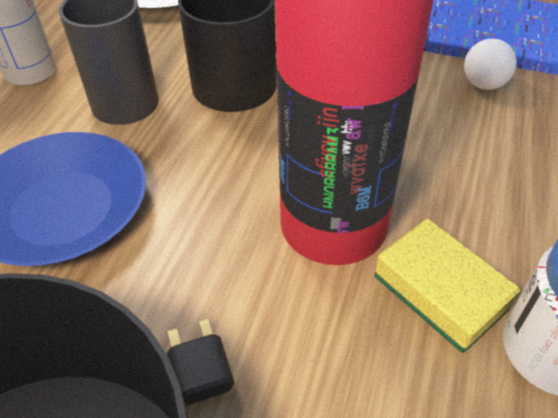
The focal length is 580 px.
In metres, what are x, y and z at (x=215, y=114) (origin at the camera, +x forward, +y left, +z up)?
(0.565, 0.062, 0.092)

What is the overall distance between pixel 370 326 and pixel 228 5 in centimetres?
34.6

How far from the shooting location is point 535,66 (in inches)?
23.62

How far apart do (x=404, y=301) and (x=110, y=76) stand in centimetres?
31.7

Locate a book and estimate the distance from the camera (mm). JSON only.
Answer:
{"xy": [516, 24], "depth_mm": 638}

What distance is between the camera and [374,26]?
0.290 m

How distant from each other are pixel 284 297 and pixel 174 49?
340mm

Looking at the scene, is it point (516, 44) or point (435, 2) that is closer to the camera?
point (516, 44)

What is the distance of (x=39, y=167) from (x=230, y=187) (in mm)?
166

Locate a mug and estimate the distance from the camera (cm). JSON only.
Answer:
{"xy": [111, 58], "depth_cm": 50.2}

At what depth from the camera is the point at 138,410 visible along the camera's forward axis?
37.0 cm

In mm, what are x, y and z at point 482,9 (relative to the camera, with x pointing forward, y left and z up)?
(659, -232, 228)

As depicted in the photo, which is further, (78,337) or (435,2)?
(435,2)

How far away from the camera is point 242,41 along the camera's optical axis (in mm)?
510

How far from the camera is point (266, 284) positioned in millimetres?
435

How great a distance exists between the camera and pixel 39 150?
1.674 ft

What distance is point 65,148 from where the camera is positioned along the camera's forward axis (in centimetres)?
51.4

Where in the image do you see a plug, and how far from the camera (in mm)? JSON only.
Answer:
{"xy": [200, 365], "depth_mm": 372}

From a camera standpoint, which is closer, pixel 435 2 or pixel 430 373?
pixel 430 373

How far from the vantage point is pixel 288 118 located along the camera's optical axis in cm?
36.1
